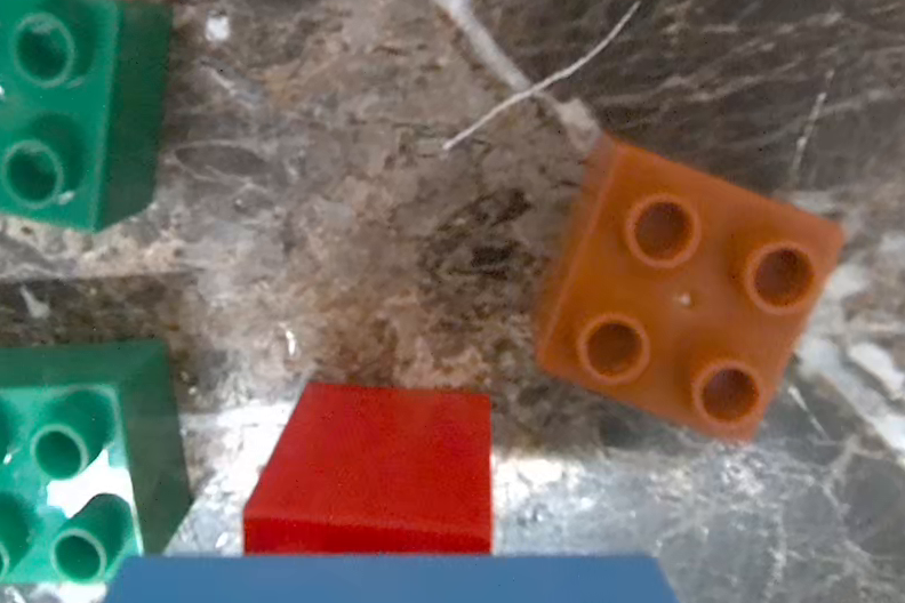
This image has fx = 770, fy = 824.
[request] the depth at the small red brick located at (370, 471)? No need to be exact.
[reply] 110 mm
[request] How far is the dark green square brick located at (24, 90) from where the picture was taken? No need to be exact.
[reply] 109 mm
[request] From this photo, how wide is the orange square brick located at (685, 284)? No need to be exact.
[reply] 33 mm
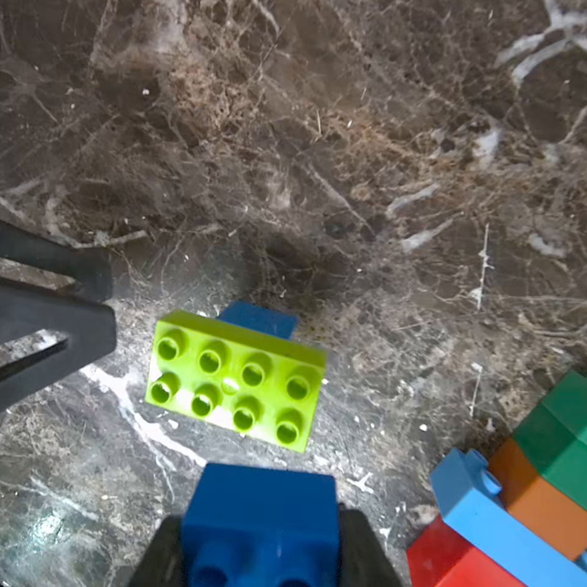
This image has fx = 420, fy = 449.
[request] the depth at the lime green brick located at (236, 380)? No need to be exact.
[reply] 151 mm
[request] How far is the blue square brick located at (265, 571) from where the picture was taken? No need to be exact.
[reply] 81 mm
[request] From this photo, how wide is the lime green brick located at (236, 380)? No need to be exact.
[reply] 35 mm
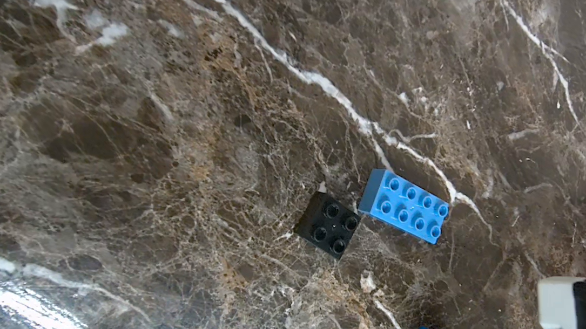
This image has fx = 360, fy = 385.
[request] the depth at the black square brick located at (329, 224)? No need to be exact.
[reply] 237 mm
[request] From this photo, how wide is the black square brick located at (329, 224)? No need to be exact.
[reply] 36 mm
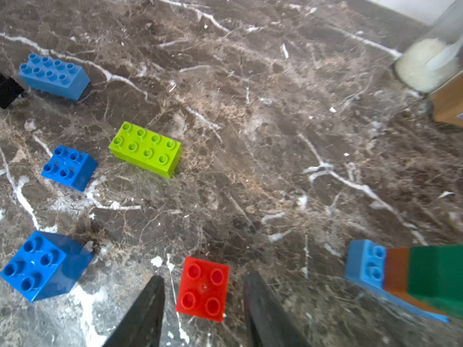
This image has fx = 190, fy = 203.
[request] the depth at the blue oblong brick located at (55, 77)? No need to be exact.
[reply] 218 mm
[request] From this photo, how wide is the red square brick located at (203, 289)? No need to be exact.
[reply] 32 mm
